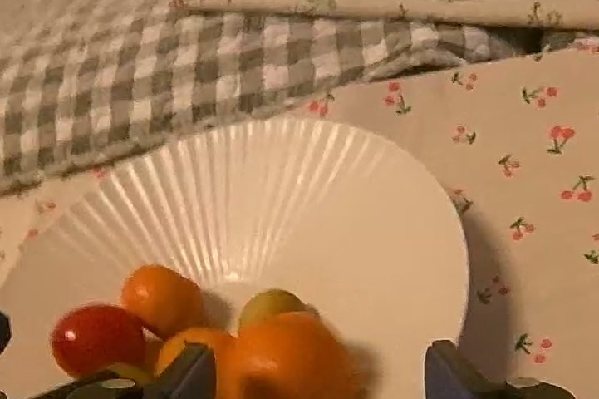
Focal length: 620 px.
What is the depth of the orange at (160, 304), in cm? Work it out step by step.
Physical span ≈ 2.6 cm
Edges: (143, 324), (185, 278)
Span in the image = √((185 − 143)² + (324 − 278)²) = 62 px
Distance from the camera = focal length × physical span / span in the image = 620 × 2.6 / 62 = 26.0 cm
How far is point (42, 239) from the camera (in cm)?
28.8
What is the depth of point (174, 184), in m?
0.305
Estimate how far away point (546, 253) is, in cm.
24.0
